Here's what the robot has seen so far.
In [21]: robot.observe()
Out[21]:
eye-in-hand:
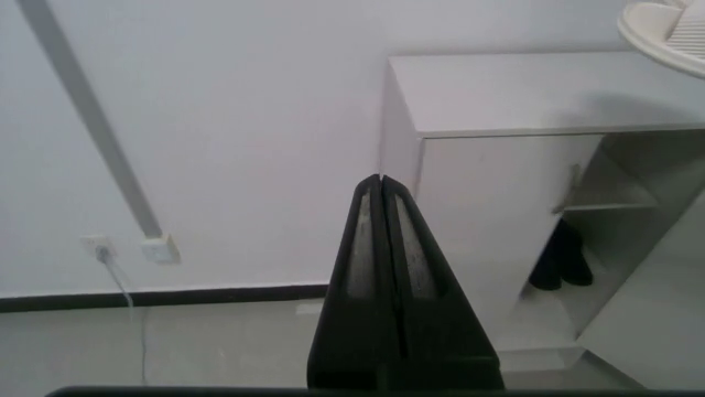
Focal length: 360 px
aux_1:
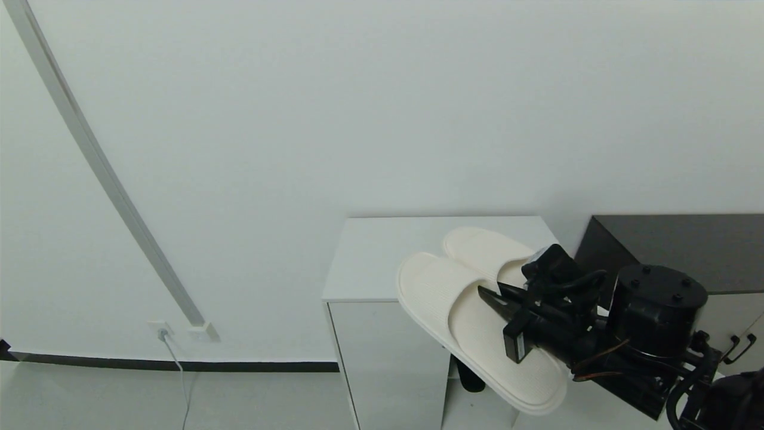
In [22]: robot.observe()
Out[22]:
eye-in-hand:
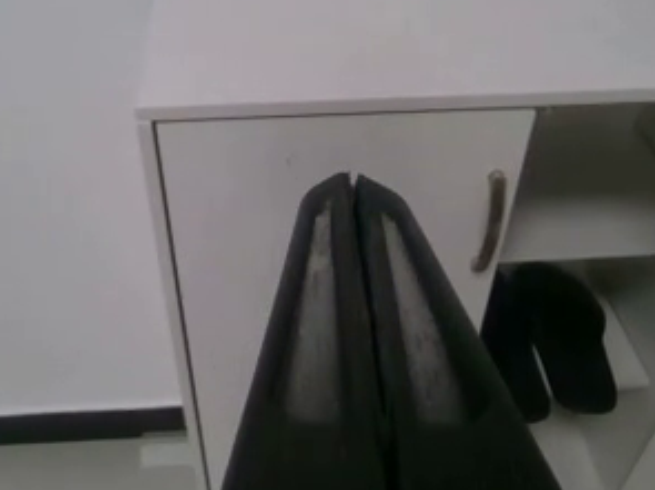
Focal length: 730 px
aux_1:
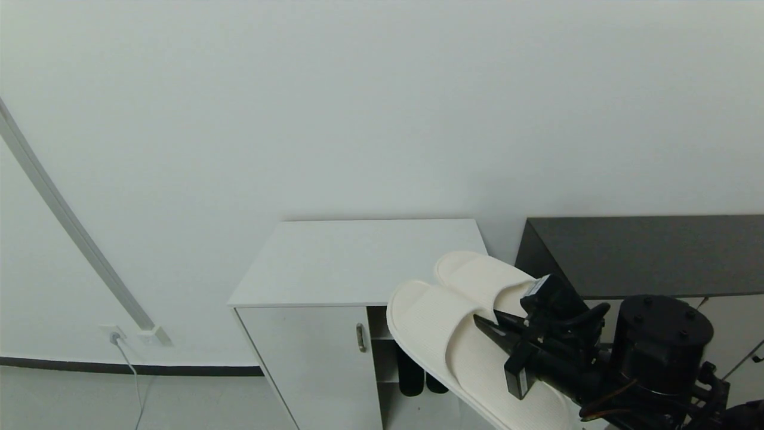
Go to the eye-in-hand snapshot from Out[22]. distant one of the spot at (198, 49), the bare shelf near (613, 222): The bare shelf near (613, 222)
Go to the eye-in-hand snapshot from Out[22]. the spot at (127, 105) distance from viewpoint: 73.1 cm
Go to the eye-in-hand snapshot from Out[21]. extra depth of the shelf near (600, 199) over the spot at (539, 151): 18.4 cm
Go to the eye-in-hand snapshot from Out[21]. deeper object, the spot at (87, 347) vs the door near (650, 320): The spot at (87, 347)
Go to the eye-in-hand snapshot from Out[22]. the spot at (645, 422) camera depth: 81.5 cm
